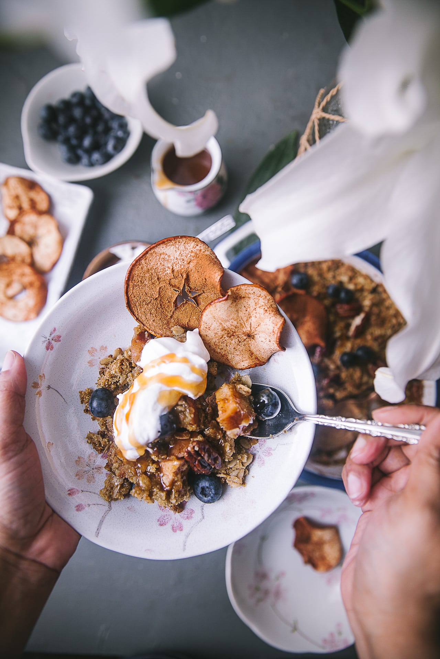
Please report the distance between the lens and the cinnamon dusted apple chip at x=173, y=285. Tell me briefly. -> 33.4 cm.
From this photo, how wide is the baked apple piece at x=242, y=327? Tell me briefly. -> Best guess: 5.5 cm.
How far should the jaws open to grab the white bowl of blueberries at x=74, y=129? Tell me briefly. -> Around 11.2 cm, I'd say.
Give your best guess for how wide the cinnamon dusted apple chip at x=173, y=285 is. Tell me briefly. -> Roughly 6.7 cm.
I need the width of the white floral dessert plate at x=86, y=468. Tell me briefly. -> The white floral dessert plate at x=86, y=468: about 19.1 cm.
